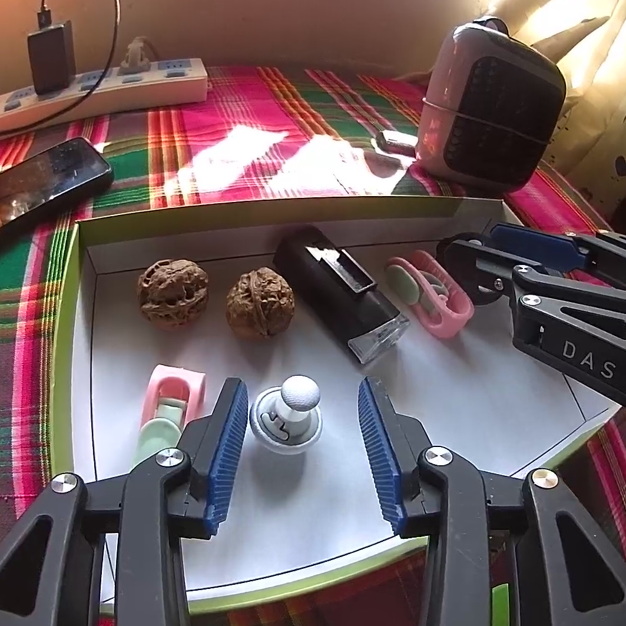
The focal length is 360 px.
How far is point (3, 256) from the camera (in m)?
0.15
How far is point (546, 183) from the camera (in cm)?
34.0
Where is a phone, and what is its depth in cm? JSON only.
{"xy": [70, 172], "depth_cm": 18.9}
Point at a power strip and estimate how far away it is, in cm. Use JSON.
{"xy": [172, 82], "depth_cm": 26.8}
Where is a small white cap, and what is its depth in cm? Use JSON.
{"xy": [300, 393], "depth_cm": 10.6}
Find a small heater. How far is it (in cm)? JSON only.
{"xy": [496, 95], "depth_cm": 20.4}
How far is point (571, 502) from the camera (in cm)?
5.3
